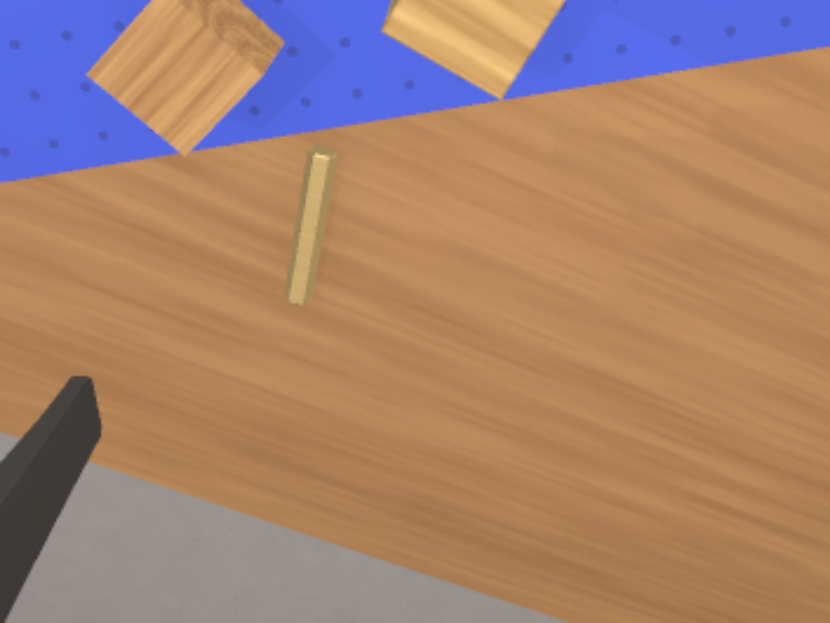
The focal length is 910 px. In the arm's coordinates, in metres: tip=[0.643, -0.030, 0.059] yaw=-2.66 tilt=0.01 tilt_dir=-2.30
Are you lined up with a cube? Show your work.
Cube: at (186, 57)
Where the gripper would land: (466, 73)
Offset right in the picture ≈ -0.067 m
Offset up in the picture ≈ 0.012 m
Picture right, in the arm's axes = (cos(yaw), sin(yaw)) = (cos(-2.66), sin(-2.66)) = (-0.886, -0.463)
Picture up, in the arm's axes = (-sin(yaw), cos(yaw)) = (0.463, -0.886)
Move = offset right × picture right + offset up × picture up = -0.067 × (-0.886, -0.463) + 0.012 × (0.463, -0.886) = (0.065, 0.020) m
Goal = tip + move = (0.643, -0.030) + (0.065, 0.020) = (0.708, -0.010) m
Distance to move = √(0.065² + 0.020²) = 0.068 m
Lined up (within 0.02 m)? 0.068 ≥ 0.02, so no
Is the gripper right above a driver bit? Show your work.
Driver bit: at (311, 224)
Where the gripper would land: (466, 73)
Offset right in the picture ≈ -0.045 m
Offset up in the picture ≈ -0.044 m
Picture right, in the arm's axes = (cos(yaw), sin(yaw)) = (cos(-2.66), sin(-2.66)) = (-0.886, -0.463)
Picture up, in the arm's axes = (-sin(yaw), cos(yaw)) = (0.463, -0.886)
Move = offset right × picture right + offset up × picture up = -0.045 × (-0.886, -0.463) + (-0.044) × (0.463, -0.886) = (0.019, 0.060) m
Goal = tip + move = (0.643, -0.030) + (0.019, 0.060) = (0.662, 0.030) m
Distance to move = √(0.019² + 0.060²) = 0.063 m
Lined up (within 0.02 m)? 0.063 ≥ 0.02, so no
